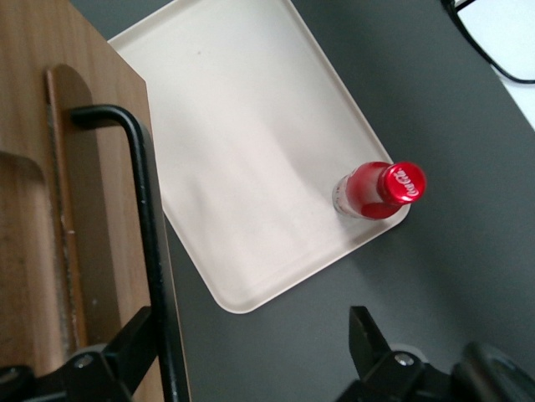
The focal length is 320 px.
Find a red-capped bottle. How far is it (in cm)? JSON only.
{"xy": [379, 193], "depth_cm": 22.8}
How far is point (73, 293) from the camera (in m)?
0.129
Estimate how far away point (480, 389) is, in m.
0.082
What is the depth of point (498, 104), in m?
0.397
